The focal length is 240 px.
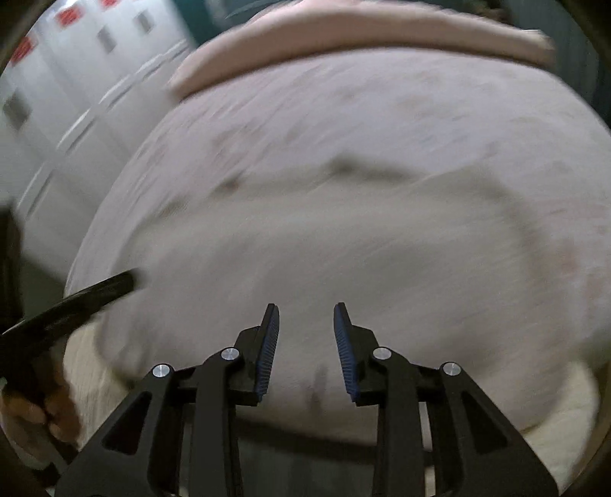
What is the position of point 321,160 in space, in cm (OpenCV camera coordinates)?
(2.3, -11.4, 28.8)

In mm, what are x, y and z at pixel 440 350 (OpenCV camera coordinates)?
(104, 77, 146)

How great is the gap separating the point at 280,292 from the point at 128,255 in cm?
29.0

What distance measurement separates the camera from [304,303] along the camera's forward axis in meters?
0.200

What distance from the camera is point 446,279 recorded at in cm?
17.1

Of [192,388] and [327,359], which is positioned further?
[327,359]

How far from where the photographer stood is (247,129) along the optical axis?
395mm

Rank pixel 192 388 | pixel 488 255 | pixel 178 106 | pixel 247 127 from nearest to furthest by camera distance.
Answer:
pixel 192 388, pixel 488 255, pixel 247 127, pixel 178 106

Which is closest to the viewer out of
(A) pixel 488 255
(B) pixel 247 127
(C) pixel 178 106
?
(A) pixel 488 255

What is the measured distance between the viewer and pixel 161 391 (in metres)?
0.056

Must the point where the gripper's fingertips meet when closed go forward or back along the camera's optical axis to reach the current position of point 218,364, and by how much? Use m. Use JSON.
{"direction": "back", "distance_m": 0.057}

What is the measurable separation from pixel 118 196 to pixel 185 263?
0.411 metres

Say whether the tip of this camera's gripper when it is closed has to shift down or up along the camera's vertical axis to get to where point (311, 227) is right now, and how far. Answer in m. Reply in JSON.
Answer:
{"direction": "up", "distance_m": 0.059}

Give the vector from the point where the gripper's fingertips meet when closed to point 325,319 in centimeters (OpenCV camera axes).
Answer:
(1.7, 2.1, 5.9)

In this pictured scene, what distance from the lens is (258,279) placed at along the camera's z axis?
224 mm

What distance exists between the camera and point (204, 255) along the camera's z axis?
0.260 m

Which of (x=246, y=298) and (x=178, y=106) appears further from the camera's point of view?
(x=178, y=106)

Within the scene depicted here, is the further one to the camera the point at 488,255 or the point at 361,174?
the point at 361,174

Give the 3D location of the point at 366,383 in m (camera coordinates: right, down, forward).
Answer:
(0.021, 0.045, 0.069)

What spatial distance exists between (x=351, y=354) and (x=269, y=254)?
16.5 centimetres

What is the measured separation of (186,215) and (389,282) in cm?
28.2

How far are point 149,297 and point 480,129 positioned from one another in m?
0.526

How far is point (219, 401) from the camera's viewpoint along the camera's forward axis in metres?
0.056

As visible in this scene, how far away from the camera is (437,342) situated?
5.88 inches

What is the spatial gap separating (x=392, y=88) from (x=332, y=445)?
532 millimetres

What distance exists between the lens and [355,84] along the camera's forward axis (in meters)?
0.393

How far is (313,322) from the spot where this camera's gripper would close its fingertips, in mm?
66
